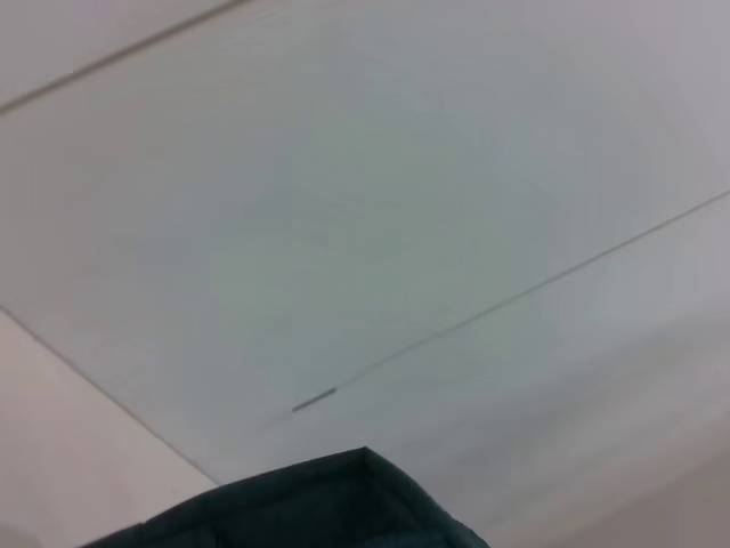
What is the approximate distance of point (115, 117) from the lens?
0.345 meters

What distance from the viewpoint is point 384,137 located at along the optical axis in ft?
1.375

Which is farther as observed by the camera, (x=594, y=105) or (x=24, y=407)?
(x=594, y=105)

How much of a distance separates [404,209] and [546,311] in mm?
251

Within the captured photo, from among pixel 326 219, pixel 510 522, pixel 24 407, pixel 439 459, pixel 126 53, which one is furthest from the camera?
pixel 510 522

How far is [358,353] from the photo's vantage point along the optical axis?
59.8cm

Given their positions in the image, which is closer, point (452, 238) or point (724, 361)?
point (452, 238)

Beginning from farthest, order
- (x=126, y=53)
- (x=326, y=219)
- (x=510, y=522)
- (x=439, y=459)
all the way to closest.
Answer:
(x=510, y=522), (x=439, y=459), (x=326, y=219), (x=126, y=53)

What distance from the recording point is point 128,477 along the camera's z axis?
18.84 inches

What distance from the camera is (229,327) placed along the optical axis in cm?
50.4

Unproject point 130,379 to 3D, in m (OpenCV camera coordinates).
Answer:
(-0.165, 0.074, 0.508)

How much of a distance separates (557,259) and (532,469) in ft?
1.706

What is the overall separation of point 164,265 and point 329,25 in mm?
180

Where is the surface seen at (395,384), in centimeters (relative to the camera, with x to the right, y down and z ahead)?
(3.6, 10.2, 66.4)

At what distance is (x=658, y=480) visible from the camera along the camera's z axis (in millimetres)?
1406

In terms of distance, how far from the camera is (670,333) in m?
0.816

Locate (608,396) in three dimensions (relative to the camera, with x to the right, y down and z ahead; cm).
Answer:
(32.4, 15.5, 90.5)

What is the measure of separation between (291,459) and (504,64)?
0.452m

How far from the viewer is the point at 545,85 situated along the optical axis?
1.425ft

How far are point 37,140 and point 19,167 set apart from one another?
0.018 m

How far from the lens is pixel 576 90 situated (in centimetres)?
44.9

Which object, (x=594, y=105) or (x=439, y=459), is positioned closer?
(x=594, y=105)

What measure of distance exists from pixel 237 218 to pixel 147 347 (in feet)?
0.420
